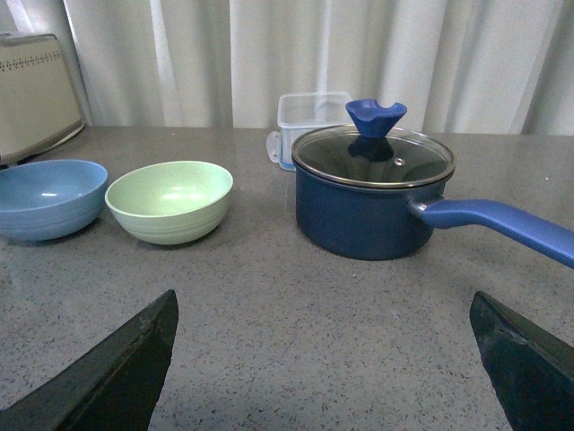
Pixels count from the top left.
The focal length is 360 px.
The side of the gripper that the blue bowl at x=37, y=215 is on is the left.
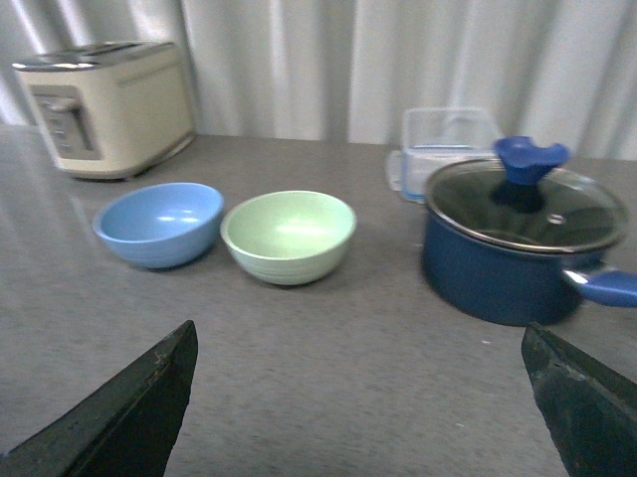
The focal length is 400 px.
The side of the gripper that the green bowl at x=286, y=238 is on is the left.
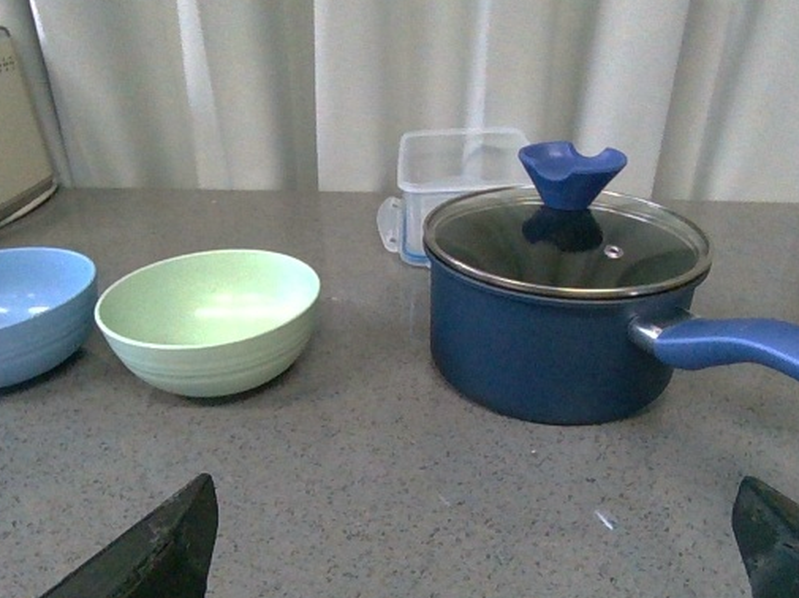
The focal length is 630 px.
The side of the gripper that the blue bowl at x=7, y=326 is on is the left.
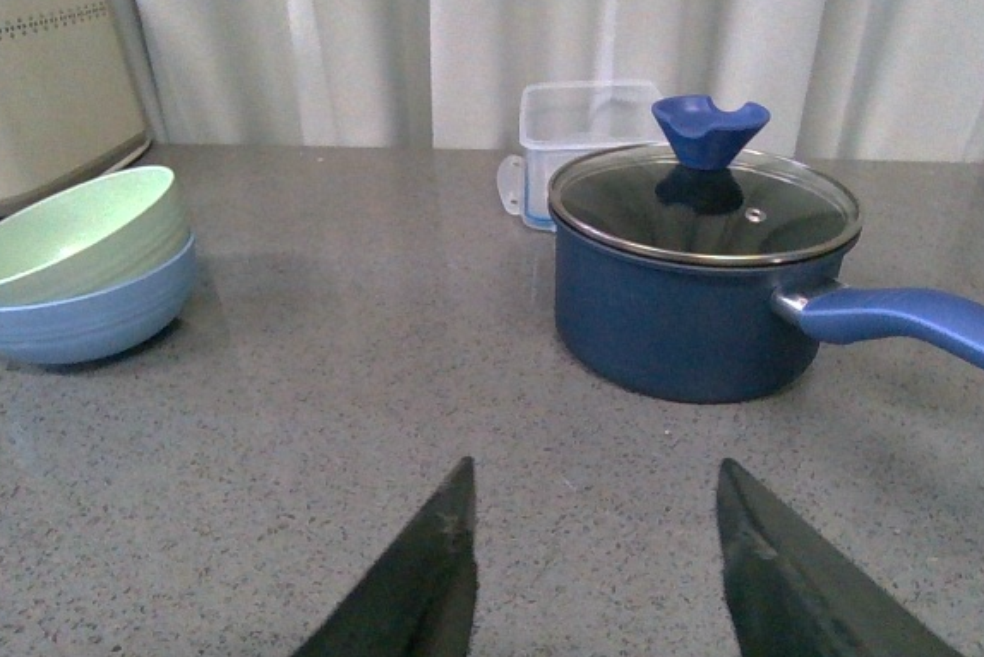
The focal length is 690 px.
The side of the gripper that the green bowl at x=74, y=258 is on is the left.
